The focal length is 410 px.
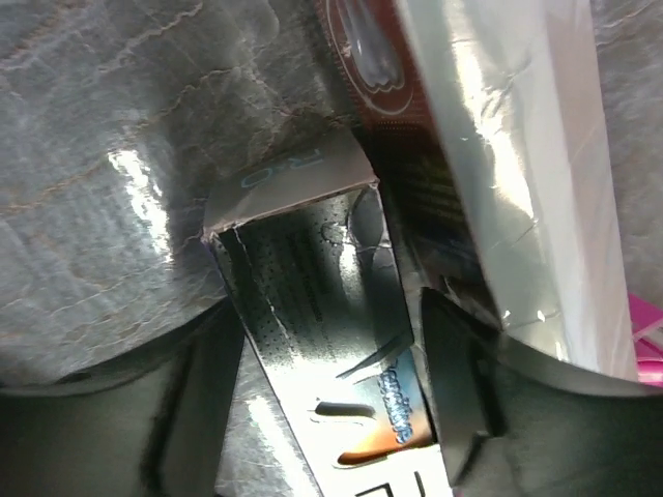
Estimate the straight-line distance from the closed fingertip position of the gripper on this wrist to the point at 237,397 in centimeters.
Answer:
6.2

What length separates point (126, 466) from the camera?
66 millimetres

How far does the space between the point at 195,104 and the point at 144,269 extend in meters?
0.059

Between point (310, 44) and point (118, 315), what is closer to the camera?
point (310, 44)

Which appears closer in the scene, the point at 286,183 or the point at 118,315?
the point at 286,183

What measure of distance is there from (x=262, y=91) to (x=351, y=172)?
0.047 meters

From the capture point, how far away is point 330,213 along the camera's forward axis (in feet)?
0.315

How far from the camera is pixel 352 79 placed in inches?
4.62

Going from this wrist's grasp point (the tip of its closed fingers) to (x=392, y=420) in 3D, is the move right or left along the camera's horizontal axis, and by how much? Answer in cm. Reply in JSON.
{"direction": "right", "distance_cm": 2.0}

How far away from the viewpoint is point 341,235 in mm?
98

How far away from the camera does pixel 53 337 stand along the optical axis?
143mm

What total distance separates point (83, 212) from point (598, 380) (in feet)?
0.471

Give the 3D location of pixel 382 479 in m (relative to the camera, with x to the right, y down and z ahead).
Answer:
(0.016, 0.084, 0.147)

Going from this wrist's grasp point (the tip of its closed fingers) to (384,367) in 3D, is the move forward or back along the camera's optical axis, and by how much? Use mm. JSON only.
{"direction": "back", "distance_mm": 29}

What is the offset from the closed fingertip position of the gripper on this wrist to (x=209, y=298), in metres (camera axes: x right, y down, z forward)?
(-0.045, -0.001, 0.000)

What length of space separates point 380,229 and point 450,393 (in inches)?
1.97

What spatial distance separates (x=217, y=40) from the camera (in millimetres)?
118

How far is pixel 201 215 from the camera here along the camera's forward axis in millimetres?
137

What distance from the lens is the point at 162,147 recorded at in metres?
0.126

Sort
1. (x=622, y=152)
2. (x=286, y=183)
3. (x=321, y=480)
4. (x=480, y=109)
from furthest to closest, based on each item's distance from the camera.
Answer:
1. (x=622, y=152)
2. (x=321, y=480)
3. (x=286, y=183)
4. (x=480, y=109)

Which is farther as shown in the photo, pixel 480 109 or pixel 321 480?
pixel 321 480

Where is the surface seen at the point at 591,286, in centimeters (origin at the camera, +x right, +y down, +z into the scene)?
(6.9, 1.0, 11.0)

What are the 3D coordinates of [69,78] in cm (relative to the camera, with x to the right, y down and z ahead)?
(-7.6, -4.9, 11.4)

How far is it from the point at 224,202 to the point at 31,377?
0.352 ft

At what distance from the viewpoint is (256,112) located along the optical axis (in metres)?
0.128

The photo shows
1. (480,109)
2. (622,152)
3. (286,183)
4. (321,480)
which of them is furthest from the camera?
(622,152)
